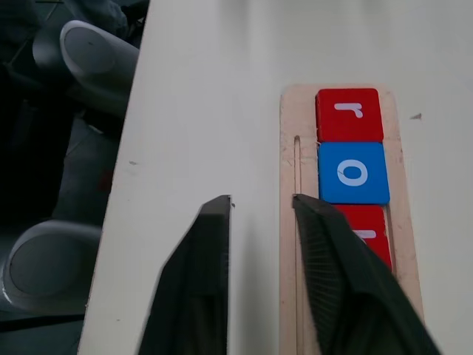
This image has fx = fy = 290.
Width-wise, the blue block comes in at thirty millimetres.
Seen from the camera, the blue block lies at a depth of one hundred thirty-three millimetres.
